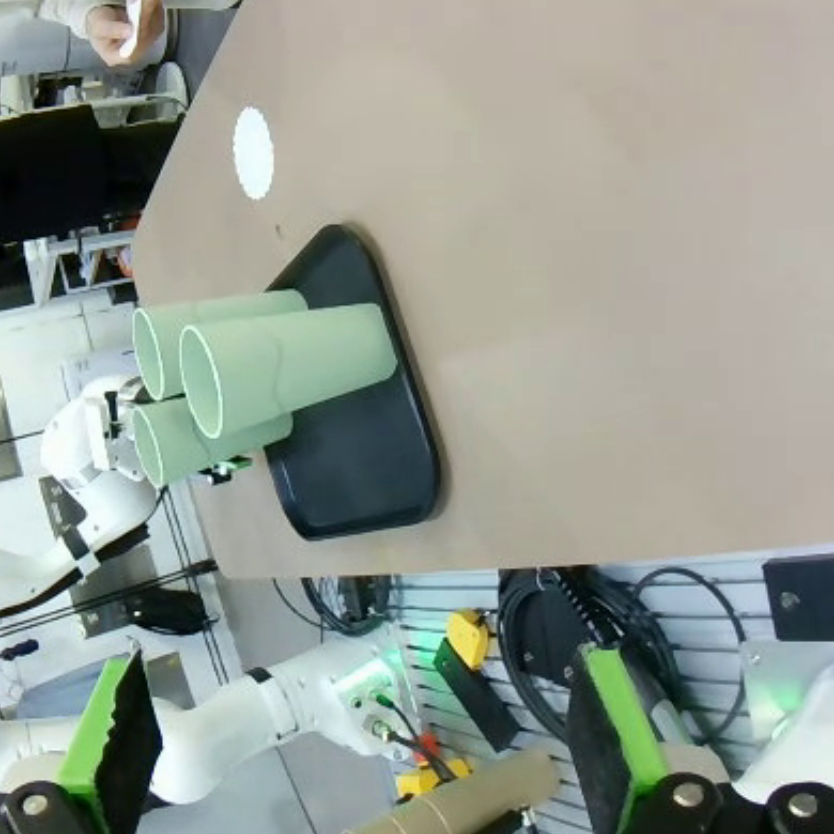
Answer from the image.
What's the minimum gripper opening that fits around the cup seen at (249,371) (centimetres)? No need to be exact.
7 centimetres.
